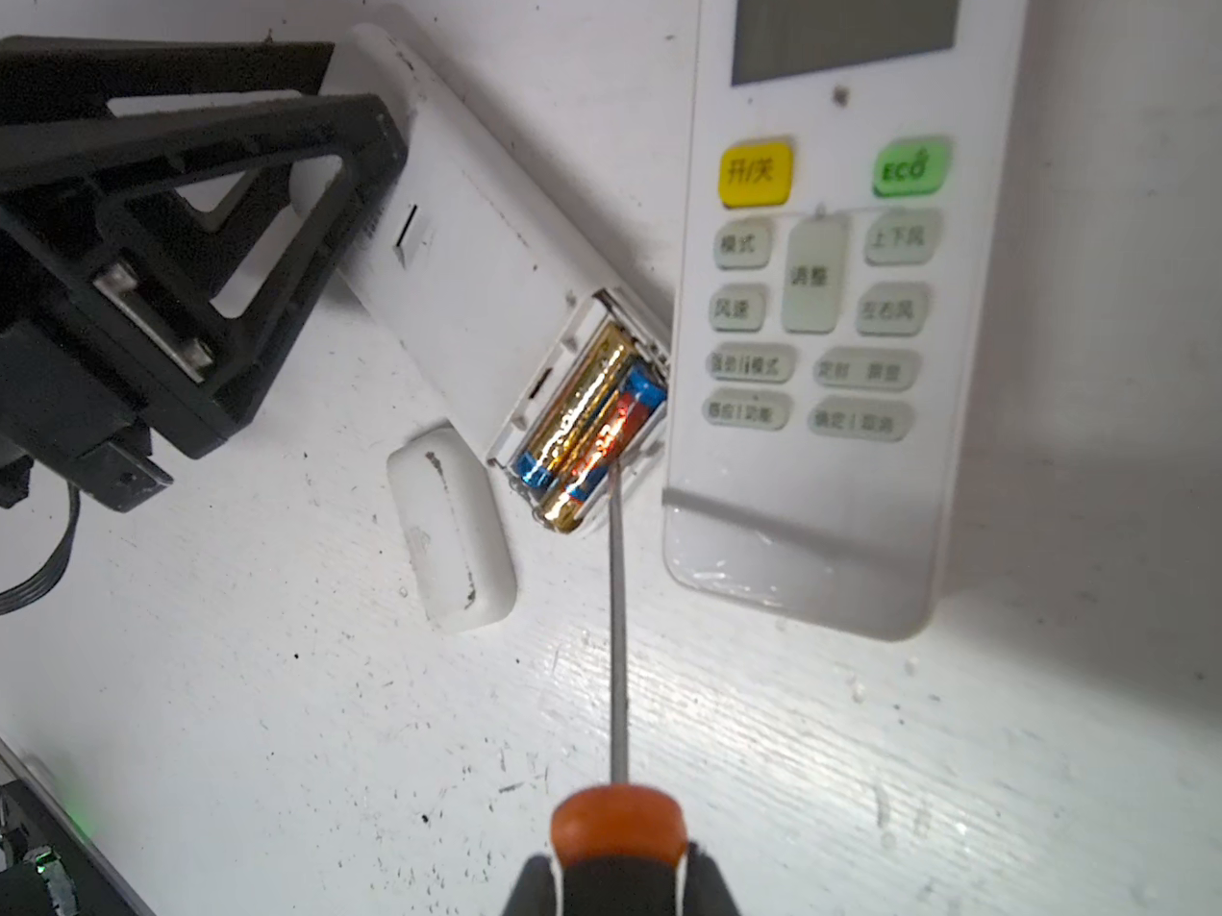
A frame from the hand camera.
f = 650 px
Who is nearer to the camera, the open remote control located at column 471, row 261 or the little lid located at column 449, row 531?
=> The open remote control.
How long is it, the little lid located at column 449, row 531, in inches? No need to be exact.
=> 2 inches.
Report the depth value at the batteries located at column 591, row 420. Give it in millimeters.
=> 145 millimeters.
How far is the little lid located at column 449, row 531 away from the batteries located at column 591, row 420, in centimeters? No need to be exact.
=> 6 centimeters.
